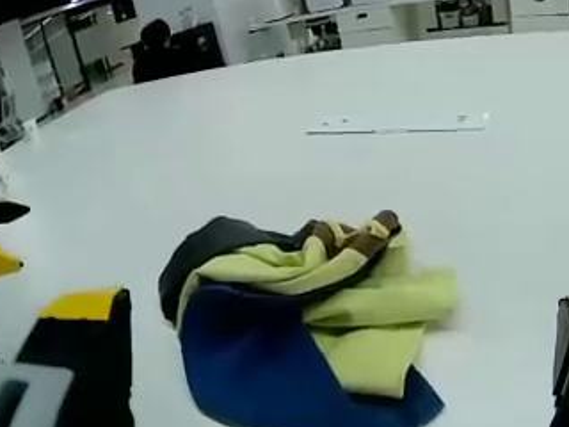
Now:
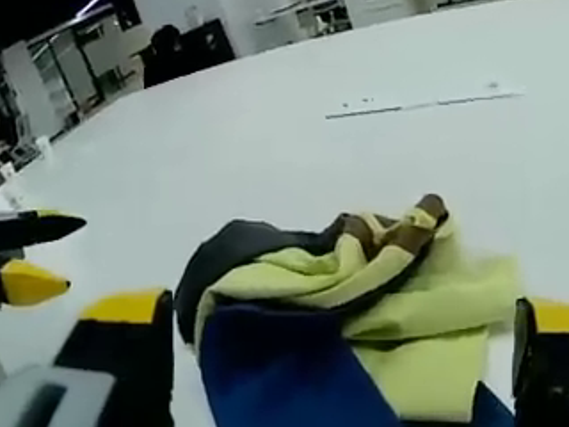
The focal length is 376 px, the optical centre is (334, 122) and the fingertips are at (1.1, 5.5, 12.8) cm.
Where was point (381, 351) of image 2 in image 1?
[334, 335]
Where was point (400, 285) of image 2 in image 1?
[356, 282]
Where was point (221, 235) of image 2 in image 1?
[206, 229]
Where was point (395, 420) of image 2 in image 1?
[342, 392]
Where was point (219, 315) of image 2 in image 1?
[202, 293]
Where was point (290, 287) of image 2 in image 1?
[262, 275]
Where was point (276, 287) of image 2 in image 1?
[251, 274]
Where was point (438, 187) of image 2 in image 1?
[395, 204]
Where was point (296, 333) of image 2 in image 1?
[264, 313]
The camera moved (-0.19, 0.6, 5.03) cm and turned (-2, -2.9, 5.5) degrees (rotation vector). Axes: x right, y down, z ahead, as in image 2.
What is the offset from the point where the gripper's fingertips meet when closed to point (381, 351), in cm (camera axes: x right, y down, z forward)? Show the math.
In image 1: (334, 335)
Lens distortion: too large to triangulate
Depth by eye ≈ 20.9 cm
Right of the camera ≈ 3.0 cm
Down from the camera ≈ 14.7 cm
From the fingertips = (right, down, depth) − fingertips = (3.0, 14.7, 20.9) − (1.1, 5.5, 12.8) = (1.9, 9.2, 8.1) cm
Would the fingertips close on that exact spot? no
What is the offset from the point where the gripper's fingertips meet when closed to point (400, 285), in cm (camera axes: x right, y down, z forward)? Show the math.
In image 1: (356, 282)
Lens distortion: noticeable, but triangulation still works here
Without the rotation = (356, 282) rotated by (2, 2.9, -5.5) degrees = (389, 264)
Parallax in y = 264 − 285 = -21 px
Pixels from centre = 264 − 122 = 142 px
Depth = (focal length × move down − pixels from centre × move ahead) / parallax = (376 × 0.6 − 142 × 5.03) / (-21) = (225.6 − 714.26) / (-21) = -488.66 / (-21) = 23.3 cm
Right of the camera ≈ 4.4 cm
Down from the camera ≈ 10.9 cm
From the fingertips = (right, down, depth) − fingertips = (4.4, 10.9, 23.3) − (1.1, 5.5, 12.8) = (3.3, 5.4, 10.5) cm
Would the fingertips close on that exact spot? no
